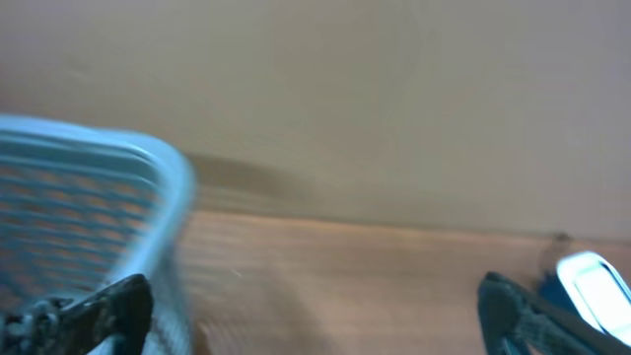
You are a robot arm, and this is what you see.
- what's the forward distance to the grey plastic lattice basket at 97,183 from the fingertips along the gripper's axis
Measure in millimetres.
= 178
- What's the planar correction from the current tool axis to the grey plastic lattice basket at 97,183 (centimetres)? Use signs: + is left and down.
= 19.4, 5.6
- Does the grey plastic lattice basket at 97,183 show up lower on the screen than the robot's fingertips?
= no
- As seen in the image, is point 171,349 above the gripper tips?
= no
